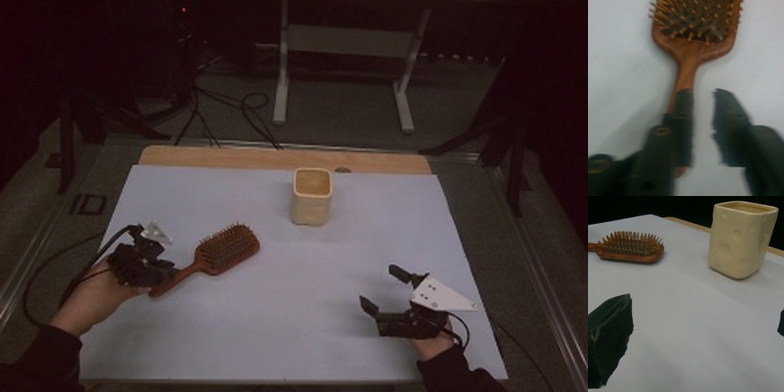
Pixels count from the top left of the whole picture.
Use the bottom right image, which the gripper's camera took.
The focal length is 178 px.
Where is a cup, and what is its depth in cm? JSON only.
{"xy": [741, 238], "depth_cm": 26.2}
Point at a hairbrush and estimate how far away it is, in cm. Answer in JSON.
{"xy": [617, 246], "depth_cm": 34.6}
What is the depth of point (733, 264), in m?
0.289
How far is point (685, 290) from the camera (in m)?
0.279
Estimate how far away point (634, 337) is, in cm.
20.1
